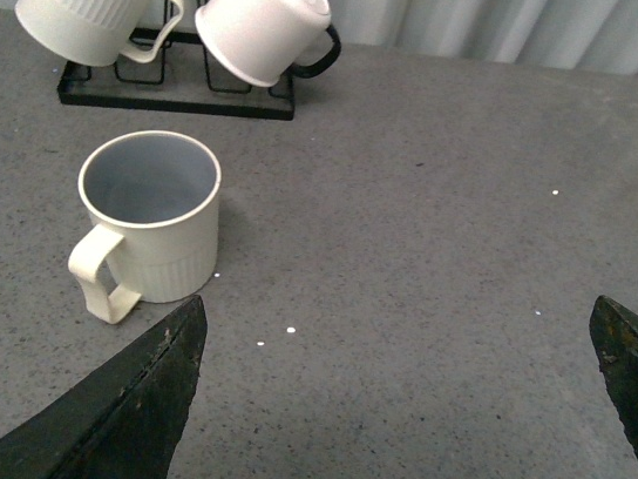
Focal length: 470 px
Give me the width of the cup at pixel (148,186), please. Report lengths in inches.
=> 3.0 in.
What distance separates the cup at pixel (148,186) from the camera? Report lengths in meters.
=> 0.333 m.
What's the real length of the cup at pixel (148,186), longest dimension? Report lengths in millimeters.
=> 117 mm.
